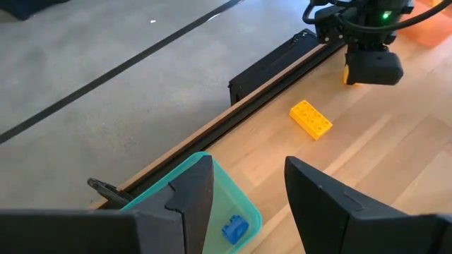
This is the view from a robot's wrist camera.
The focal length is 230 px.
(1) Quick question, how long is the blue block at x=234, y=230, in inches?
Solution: 1.2 in
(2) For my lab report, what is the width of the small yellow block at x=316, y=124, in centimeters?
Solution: 3.6 cm
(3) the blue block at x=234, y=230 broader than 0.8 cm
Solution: yep
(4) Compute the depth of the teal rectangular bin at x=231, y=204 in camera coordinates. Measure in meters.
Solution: 0.335 m
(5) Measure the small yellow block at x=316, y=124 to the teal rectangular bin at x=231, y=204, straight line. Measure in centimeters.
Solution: 18.7 cm
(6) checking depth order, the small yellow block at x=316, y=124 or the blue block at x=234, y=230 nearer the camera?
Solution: the blue block
